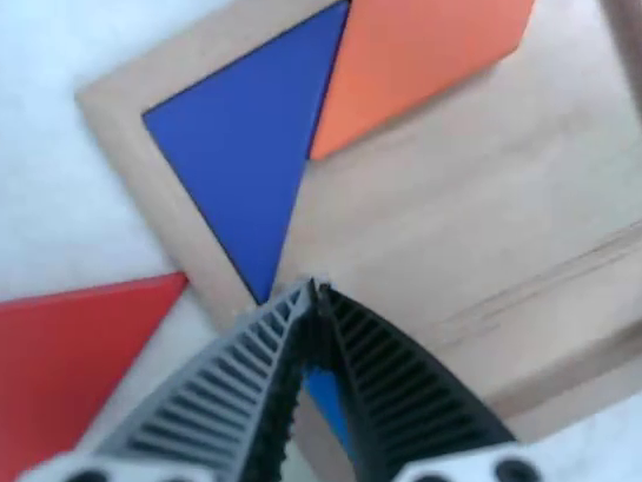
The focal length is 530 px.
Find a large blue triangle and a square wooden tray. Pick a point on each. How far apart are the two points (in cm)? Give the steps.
Large blue triangle: pixel (233, 134), depth ≈ 11.4 cm
Square wooden tray: pixel (529, 223), depth ≈ 12.6 cm
Difference in the image plane ≈ 7.0 cm
Depth difference = 12.6 - 11.4 = 1.2 cm
Distance = sqrt(difference in the image plane^2 + depth difference^2) = sqrt(7.0^2 + 1.2^2) = 7.1 cm
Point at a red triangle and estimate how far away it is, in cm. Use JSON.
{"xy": [50, 356], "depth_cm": 12.4}
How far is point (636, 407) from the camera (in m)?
0.137
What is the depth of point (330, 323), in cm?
11.0
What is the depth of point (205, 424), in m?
0.085
